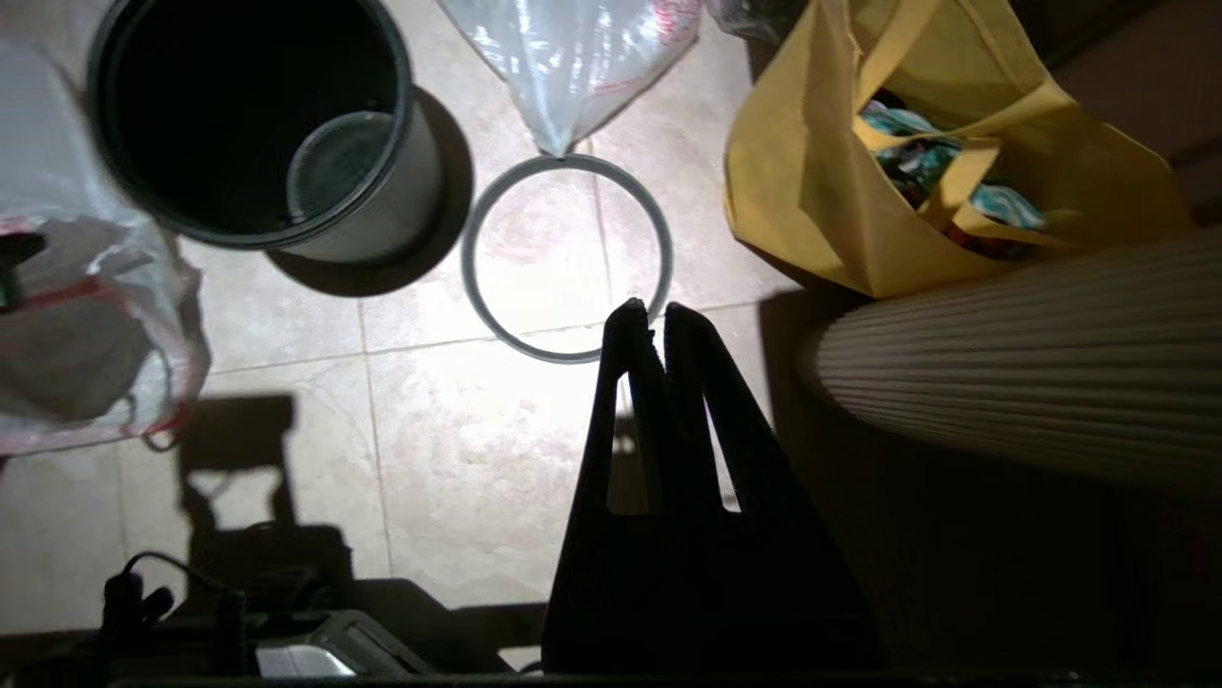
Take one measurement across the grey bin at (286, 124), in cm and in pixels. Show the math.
Real size ≈ 26.6 cm
Edges: (93, 124), (410, 124)
Size in pixels = 410 - 93 = 317 px
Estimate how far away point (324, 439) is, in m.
0.72
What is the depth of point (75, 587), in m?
0.70
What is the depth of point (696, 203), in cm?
75.9
